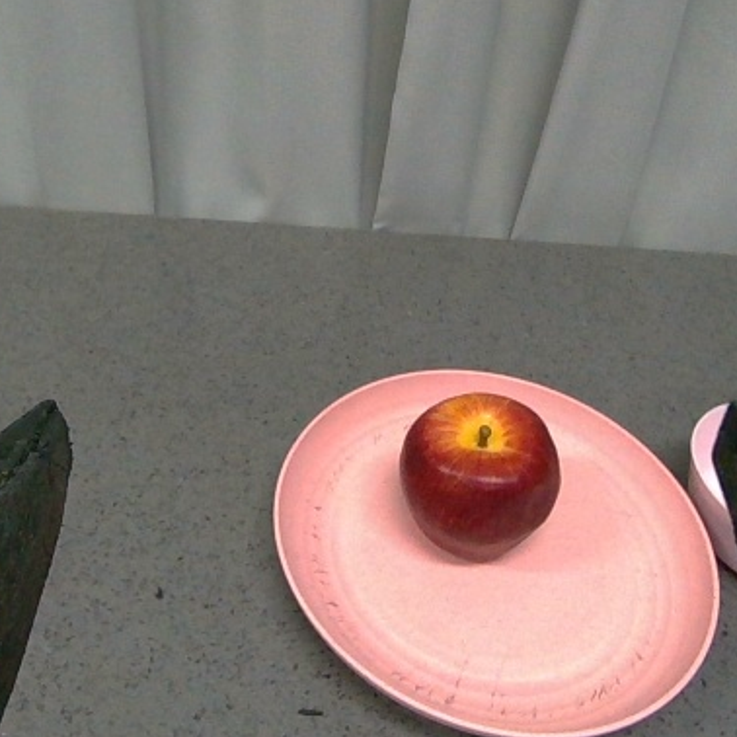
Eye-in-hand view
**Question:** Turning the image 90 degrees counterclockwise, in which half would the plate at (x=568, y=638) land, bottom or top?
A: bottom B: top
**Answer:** B: top

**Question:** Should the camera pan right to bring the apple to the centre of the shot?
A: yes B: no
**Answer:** A: yes

